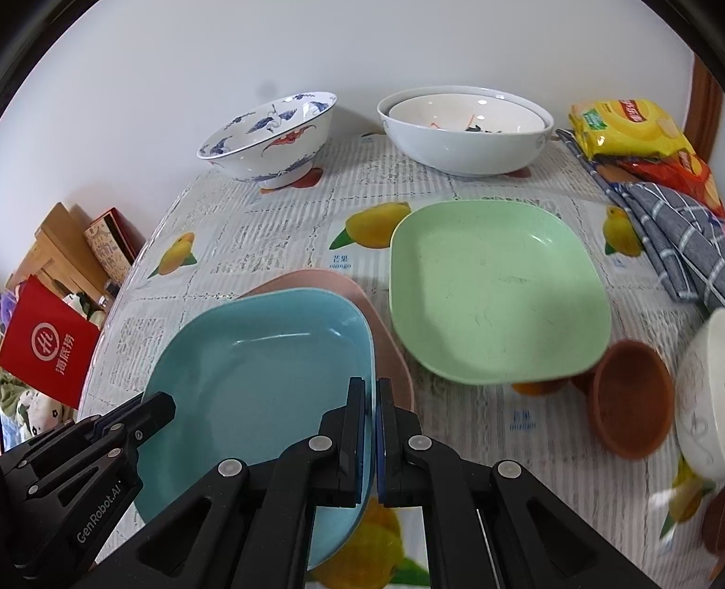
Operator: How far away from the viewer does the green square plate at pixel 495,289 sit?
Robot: Looks like 18.7 cm.
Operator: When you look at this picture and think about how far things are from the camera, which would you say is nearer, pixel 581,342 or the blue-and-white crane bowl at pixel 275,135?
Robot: That's pixel 581,342.
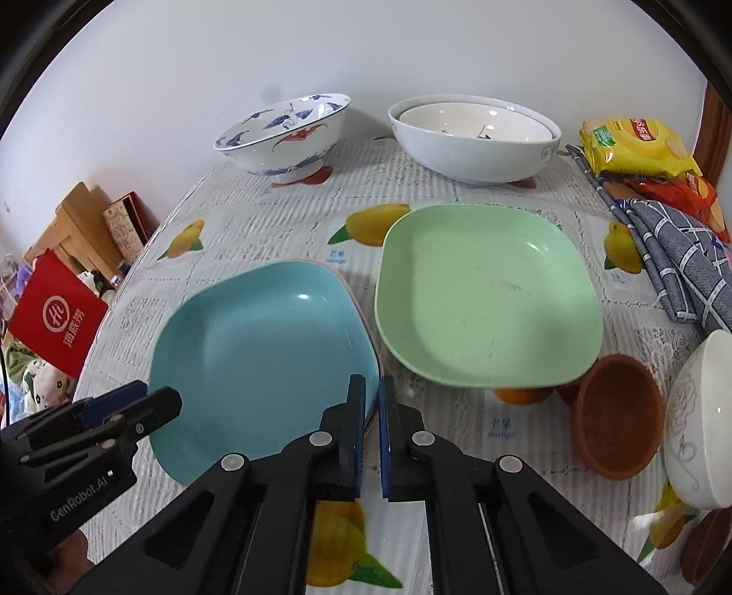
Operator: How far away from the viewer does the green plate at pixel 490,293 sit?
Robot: Looks like 18.5 cm.
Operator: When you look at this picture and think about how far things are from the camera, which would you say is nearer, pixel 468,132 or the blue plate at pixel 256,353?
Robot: That's the blue plate at pixel 256,353.
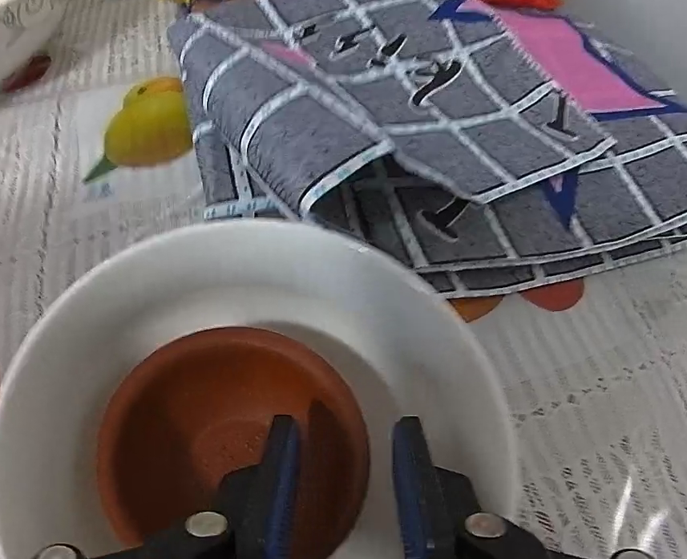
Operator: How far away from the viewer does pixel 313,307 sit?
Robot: Looks like 13.2 cm.
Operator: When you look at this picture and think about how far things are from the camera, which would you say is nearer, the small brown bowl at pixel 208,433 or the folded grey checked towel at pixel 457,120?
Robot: That's the small brown bowl.
